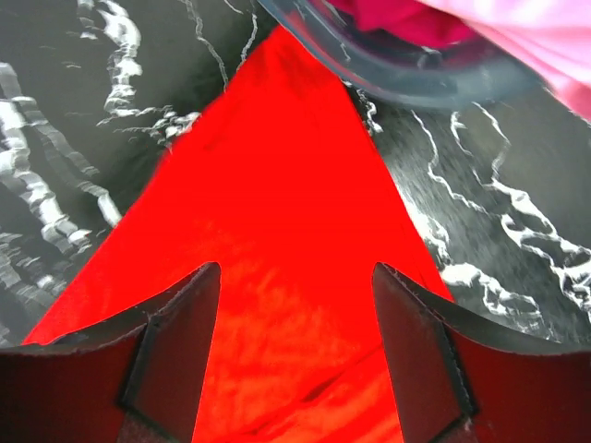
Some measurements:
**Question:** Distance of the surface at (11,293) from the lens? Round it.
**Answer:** 0.30 metres

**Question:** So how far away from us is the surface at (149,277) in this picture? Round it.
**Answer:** 0.28 metres

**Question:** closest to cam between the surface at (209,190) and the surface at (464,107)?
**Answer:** the surface at (464,107)

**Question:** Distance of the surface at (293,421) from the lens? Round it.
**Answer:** 0.31 metres

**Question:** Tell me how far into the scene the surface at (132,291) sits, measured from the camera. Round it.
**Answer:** 0.29 metres

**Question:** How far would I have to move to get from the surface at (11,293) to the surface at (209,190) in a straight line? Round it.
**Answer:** 0.20 metres

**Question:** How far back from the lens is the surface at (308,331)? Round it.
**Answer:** 0.28 metres

